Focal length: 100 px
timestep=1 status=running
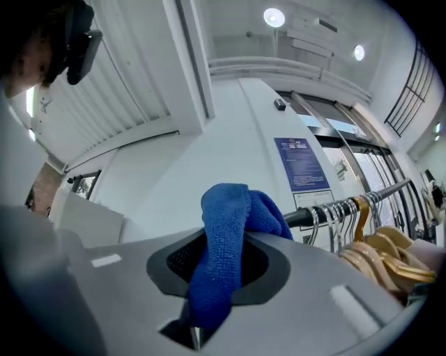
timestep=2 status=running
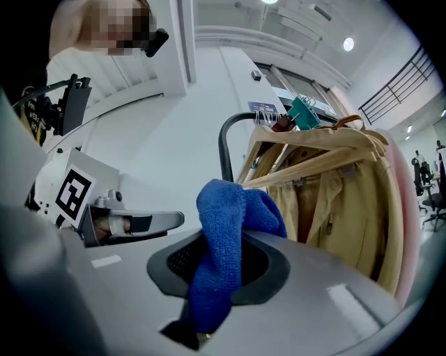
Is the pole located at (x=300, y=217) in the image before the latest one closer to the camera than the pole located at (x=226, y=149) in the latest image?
Yes.
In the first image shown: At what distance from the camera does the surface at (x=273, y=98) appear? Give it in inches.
45.9 inches.
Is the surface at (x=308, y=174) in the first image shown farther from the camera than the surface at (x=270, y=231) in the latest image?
Yes.
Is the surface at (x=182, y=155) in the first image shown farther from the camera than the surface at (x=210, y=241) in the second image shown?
Yes.
